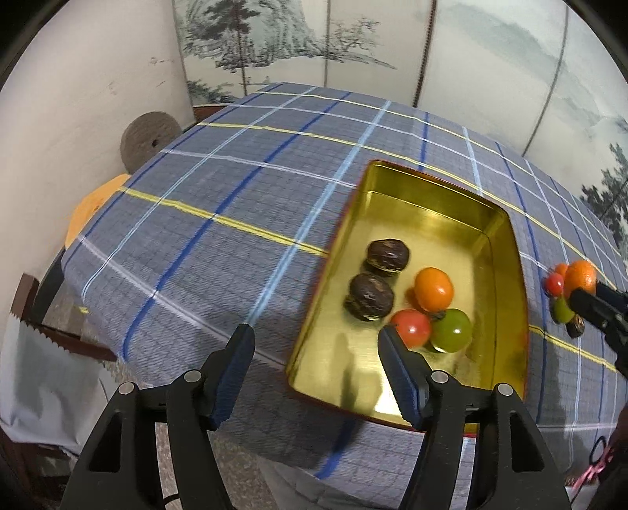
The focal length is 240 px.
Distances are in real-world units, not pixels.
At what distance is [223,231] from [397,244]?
17.3 centimetres

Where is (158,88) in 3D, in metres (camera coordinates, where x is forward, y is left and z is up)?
(0.988, 1.012, 1.144)

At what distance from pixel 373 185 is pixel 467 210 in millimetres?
118

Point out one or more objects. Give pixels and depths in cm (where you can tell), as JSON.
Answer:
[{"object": "tin", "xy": [509, 250], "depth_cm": 19.1}, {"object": "painted folding screen", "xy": [298, 42]}, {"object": "round grey stone disc", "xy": [149, 136], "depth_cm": 107.5}, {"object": "red tomato", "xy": [410, 327], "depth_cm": 16.1}, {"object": "blue plaid cloth", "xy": [196, 235], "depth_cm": 23.8}]

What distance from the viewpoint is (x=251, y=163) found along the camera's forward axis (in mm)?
311

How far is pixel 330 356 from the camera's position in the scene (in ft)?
0.574

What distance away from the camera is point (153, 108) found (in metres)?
1.043

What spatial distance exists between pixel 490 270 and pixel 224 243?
0.293 meters

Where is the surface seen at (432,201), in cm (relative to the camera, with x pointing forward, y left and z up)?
(25.1, -13.8, 7.4)

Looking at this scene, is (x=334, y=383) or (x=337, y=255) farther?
(x=337, y=255)

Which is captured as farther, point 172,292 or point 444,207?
point 444,207

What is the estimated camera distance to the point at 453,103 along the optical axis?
0.636 m

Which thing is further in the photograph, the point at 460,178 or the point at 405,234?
the point at 460,178

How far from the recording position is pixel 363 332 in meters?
0.186

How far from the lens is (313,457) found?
132 mm

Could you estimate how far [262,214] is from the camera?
0.254 meters

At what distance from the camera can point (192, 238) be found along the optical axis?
0.236m

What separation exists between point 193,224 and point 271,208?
92 millimetres
